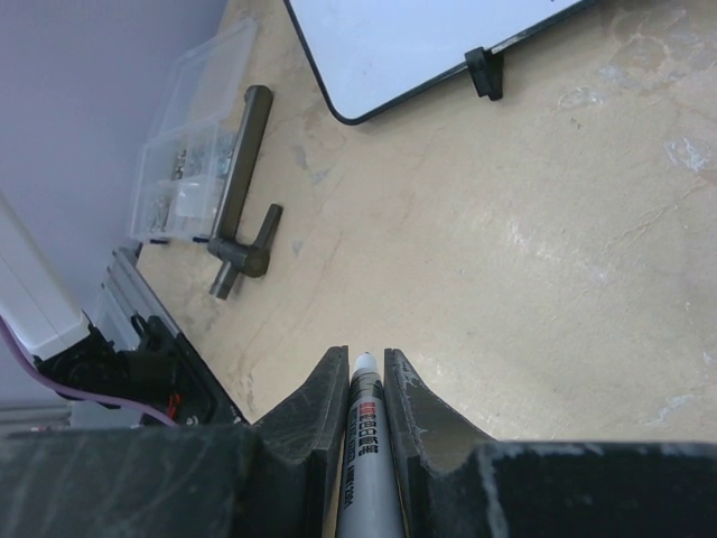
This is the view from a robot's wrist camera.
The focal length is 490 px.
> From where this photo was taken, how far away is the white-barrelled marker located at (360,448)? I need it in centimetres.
9.6 cm
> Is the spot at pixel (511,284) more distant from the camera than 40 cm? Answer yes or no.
no
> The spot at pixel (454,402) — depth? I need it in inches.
13.0 in
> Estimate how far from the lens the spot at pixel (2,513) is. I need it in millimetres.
36 mm
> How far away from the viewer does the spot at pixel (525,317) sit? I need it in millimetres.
305 mm
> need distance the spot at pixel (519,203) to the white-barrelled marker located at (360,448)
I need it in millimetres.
261 mm
